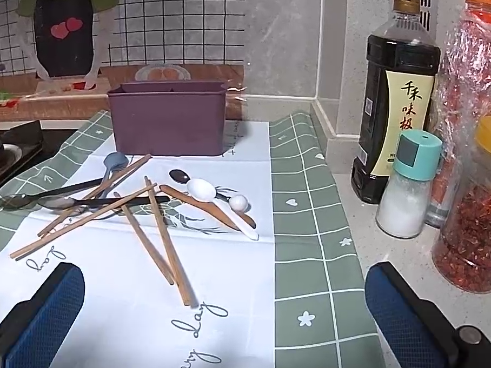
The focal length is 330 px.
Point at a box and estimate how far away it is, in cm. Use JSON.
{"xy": [167, 119], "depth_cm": 50.7}
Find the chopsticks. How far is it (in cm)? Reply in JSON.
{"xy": [168, 242], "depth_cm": 33.1}
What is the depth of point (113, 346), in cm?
22.2
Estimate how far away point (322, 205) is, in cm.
39.2
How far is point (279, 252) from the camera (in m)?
0.32
